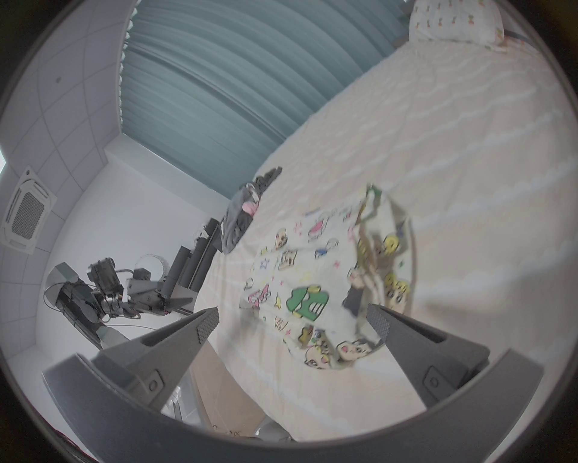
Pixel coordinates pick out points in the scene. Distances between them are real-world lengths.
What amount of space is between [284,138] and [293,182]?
126.6 cm

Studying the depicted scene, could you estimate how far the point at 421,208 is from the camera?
0.150m

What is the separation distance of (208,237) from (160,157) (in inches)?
65.00

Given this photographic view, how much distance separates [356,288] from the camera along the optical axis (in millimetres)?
142

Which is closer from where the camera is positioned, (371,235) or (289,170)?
(371,235)

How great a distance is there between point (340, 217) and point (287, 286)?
11.8 cm

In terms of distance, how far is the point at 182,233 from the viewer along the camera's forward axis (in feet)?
7.385

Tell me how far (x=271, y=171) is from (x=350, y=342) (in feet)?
2.882

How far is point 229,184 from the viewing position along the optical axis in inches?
91.73

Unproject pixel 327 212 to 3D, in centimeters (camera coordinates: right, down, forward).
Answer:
(6.5, -3.3, 25.7)

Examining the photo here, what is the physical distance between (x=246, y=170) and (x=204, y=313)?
2.193m

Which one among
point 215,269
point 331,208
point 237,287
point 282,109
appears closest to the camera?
point 331,208

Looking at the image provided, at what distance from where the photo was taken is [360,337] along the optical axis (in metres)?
0.121

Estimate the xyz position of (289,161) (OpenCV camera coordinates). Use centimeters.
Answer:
(0.5, -34.9, 73.4)

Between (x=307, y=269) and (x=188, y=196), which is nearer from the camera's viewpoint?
(x=307, y=269)

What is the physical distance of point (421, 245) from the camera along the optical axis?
136 mm

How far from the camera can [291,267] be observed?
8.36 inches

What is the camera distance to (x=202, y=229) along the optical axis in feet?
7.820

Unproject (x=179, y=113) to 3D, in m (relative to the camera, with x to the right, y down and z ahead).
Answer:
(-1.308, -1.425, 1.343)

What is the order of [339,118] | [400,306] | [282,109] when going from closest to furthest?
[400,306]
[339,118]
[282,109]

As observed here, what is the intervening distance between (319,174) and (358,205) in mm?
235

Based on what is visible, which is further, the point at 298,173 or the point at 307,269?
the point at 298,173

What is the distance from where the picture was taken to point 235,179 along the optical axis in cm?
220.3
